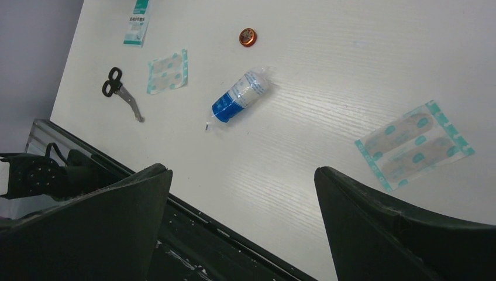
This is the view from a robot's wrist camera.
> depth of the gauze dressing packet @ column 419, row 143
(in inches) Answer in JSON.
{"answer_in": 10.3}
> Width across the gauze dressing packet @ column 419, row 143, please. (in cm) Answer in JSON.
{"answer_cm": 6.1}
